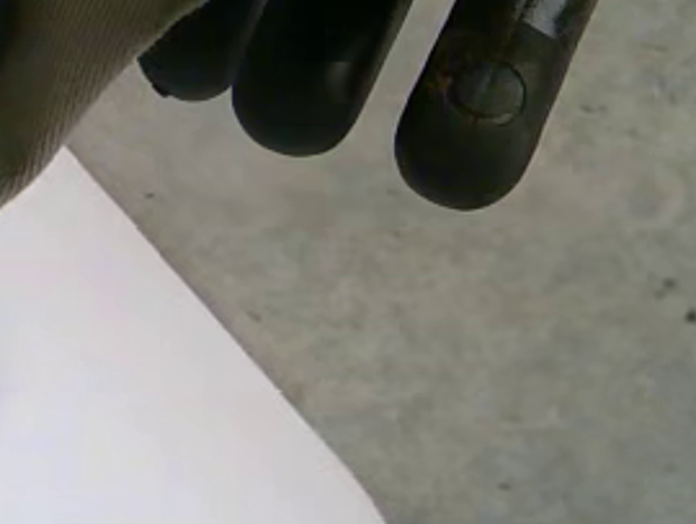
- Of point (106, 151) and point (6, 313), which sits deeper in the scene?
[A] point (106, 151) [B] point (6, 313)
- [A]
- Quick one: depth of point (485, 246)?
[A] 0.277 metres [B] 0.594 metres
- [B]
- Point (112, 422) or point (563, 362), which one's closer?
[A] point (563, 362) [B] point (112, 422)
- [B]
